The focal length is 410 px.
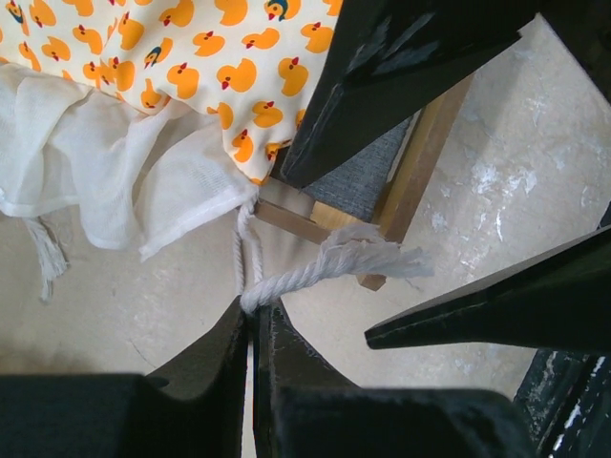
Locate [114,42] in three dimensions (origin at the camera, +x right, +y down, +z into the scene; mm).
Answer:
(-88, -86, 182)

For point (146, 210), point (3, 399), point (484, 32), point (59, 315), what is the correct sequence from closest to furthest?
point (3, 399), point (484, 32), point (146, 210), point (59, 315)

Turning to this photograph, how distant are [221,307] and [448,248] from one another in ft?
0.586

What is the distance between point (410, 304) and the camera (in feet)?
1.025

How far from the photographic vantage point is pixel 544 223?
0.305 metres

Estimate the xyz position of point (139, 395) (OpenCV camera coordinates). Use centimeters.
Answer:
(-1.5, 1.5, 3.5)

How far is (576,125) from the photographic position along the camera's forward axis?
30.0 centimetres

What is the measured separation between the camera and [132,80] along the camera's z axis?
0.195m

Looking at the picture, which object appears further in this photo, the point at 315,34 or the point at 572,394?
the point at 572,394

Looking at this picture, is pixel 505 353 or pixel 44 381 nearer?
pixel 44 381

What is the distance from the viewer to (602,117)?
29.9 centimetres

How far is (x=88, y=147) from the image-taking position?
0.203 metres

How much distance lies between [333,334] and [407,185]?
156mm

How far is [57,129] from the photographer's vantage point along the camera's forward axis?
0.214 m

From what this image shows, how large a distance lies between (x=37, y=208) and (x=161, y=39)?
0.119m

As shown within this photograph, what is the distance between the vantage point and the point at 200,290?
1.048 ft

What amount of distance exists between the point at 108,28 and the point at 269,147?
0.327 feet
